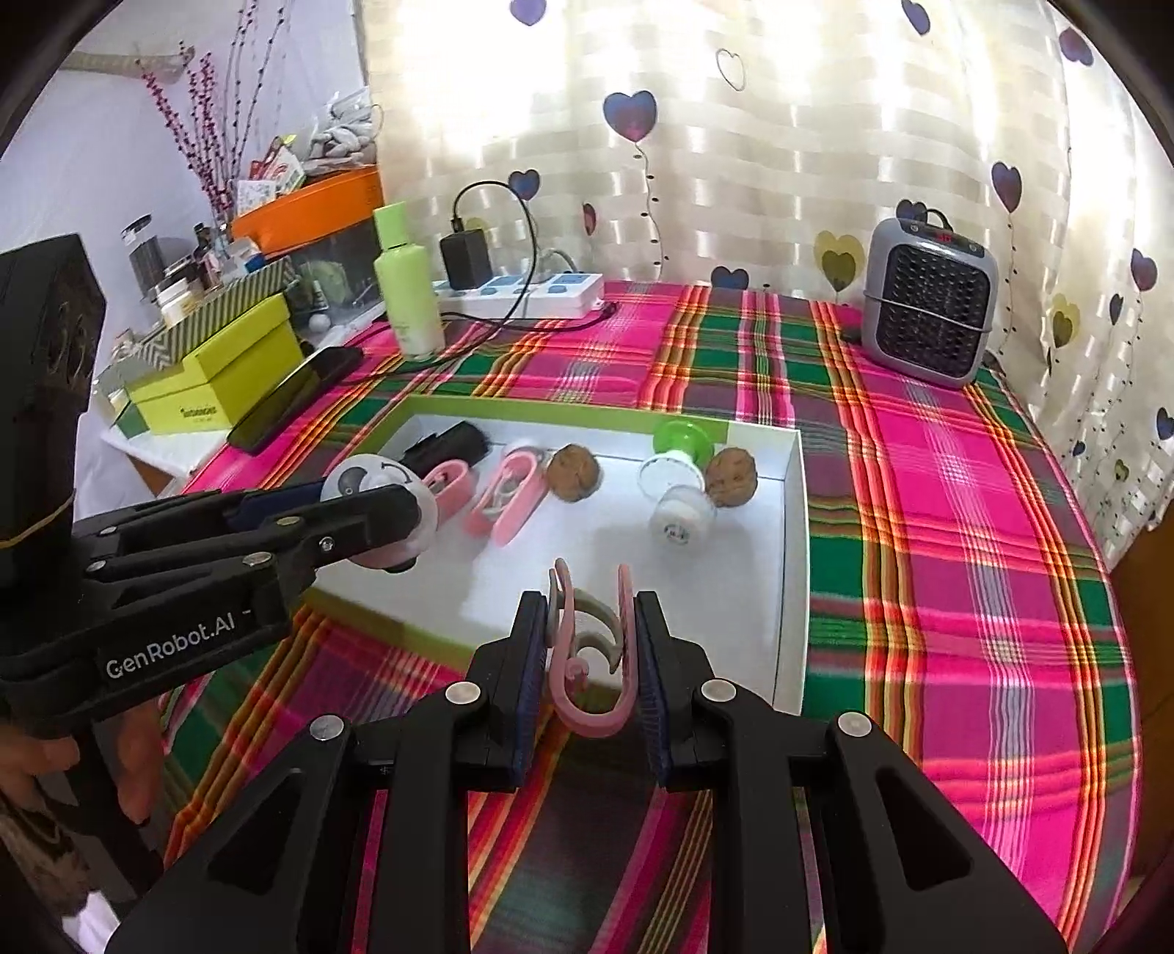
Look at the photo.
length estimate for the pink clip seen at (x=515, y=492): 0.048 m
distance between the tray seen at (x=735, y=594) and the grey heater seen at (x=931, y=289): 0.292 m
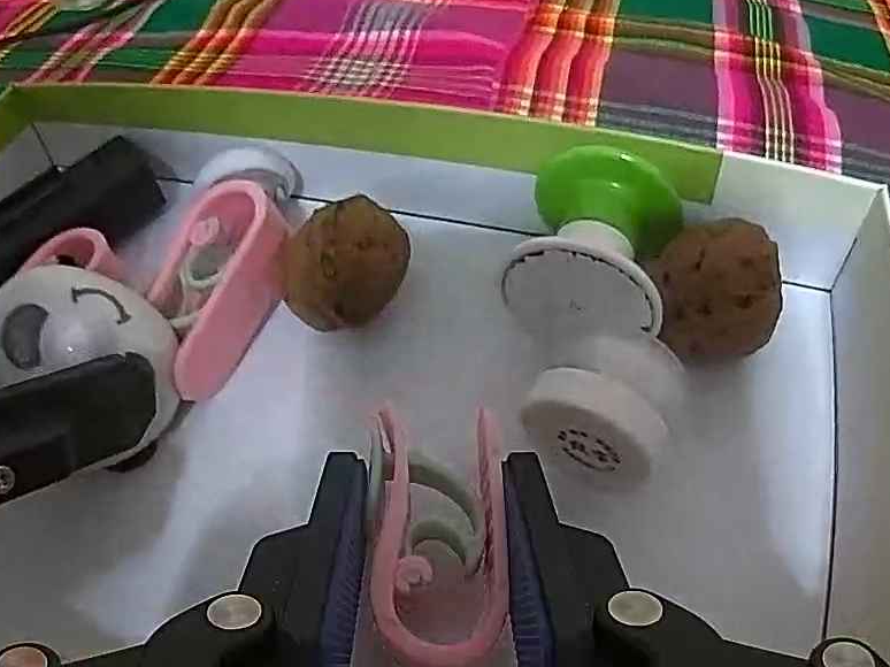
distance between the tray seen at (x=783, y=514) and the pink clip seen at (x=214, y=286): 0.125 m
